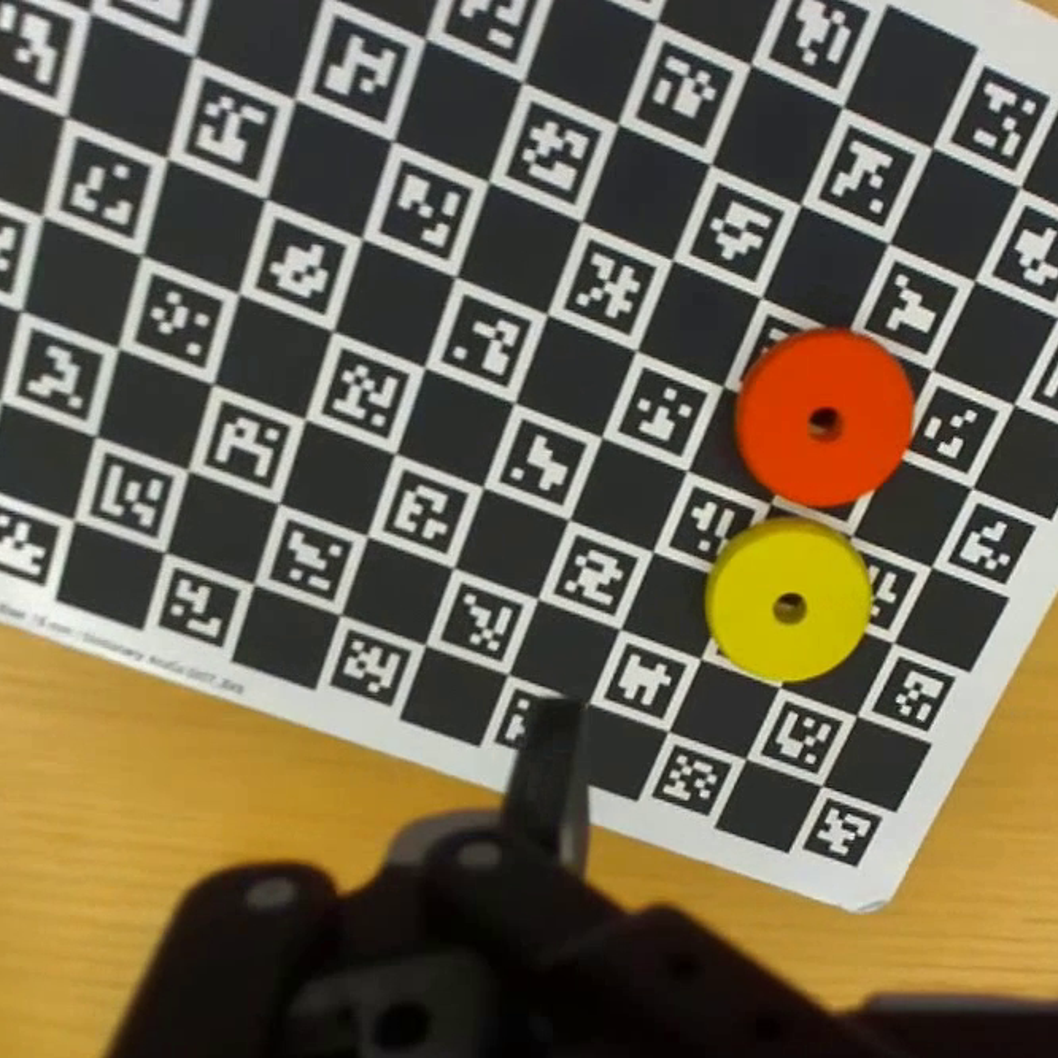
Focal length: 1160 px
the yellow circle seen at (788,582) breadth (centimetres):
3.6
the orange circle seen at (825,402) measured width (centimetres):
3.7
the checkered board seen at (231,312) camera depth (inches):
9.5
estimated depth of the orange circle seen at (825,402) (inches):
9.5
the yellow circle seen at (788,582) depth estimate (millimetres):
254
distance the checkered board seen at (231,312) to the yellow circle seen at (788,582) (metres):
0.130
